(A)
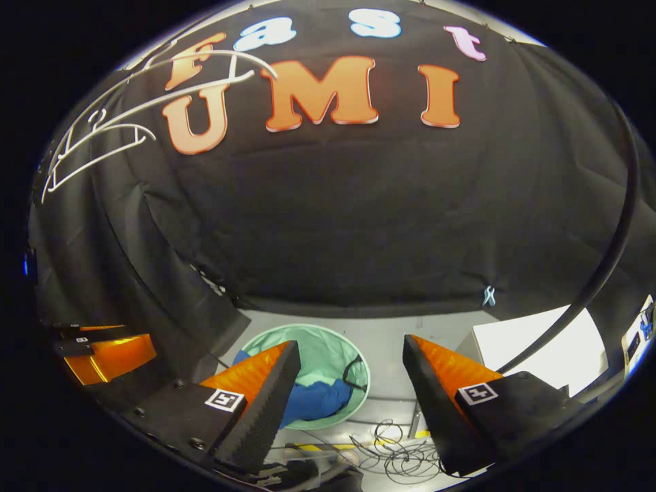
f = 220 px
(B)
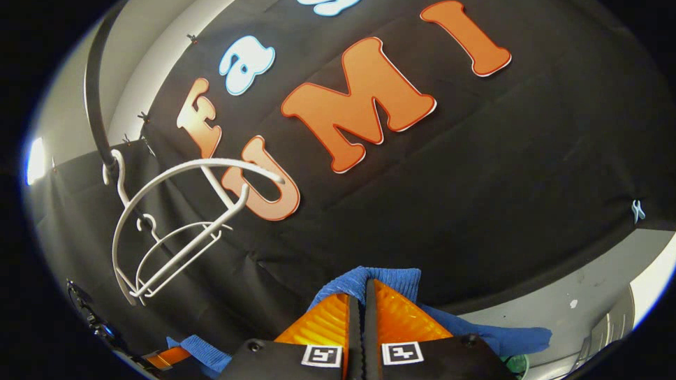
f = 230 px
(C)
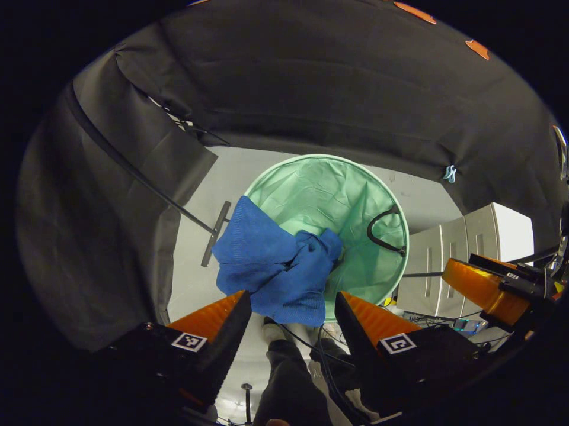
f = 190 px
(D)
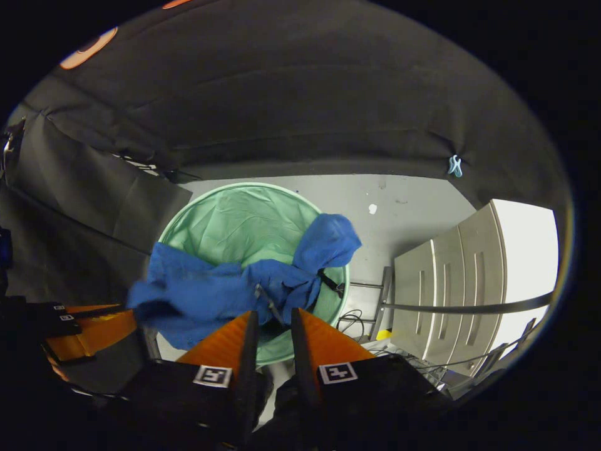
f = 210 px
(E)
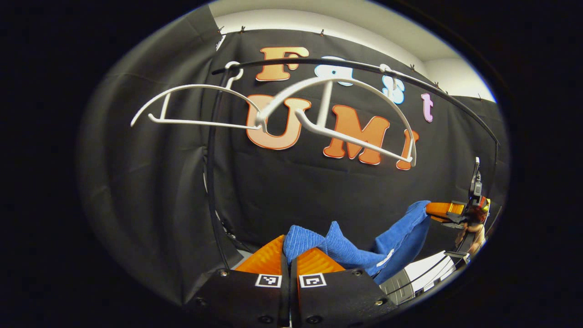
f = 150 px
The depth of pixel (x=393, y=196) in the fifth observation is 766mm.
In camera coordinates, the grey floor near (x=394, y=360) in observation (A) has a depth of 876mm.
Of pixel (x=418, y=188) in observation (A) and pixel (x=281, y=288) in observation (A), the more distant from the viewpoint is pixel (x=281, y=288) in observation (A).
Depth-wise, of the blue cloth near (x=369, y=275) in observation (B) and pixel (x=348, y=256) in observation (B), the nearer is the blue cloth near (x=369, y=275) in observation (B).
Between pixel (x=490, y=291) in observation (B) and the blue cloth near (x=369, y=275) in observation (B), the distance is 1056mm.
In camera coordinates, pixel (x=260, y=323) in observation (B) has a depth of 976mm.
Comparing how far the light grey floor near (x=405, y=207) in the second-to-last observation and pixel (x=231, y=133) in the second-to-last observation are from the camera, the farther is the light grey floor near (x=405, y=207) in the second-to-last observation.
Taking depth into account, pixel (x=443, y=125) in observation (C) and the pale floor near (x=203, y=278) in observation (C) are 1288mm apart.
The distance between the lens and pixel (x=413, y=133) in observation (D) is 632mm.
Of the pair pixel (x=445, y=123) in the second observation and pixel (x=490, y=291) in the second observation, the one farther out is pixel (x=490, y=291) in the second observation.
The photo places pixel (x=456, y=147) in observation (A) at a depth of 581mm.
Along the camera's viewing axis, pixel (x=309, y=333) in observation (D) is 110mm out.
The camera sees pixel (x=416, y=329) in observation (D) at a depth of 417mm.
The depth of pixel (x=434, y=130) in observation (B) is 553mm.
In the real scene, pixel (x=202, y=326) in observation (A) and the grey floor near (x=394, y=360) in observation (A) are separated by 1117mm, point to point.
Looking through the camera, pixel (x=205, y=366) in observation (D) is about 60mm away.
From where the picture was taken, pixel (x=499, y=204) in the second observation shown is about 581mm away.
